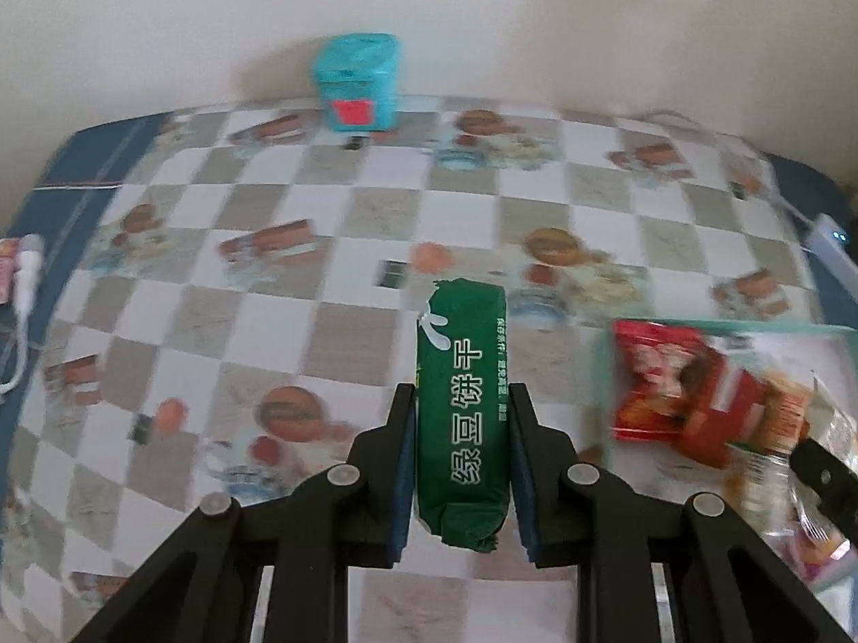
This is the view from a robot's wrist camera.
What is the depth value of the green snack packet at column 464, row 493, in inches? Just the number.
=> 3.8
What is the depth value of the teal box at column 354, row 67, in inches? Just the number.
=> 13.6
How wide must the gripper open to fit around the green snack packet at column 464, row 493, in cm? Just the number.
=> 2.3
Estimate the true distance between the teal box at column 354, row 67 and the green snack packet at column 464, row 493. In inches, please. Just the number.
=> 14.6
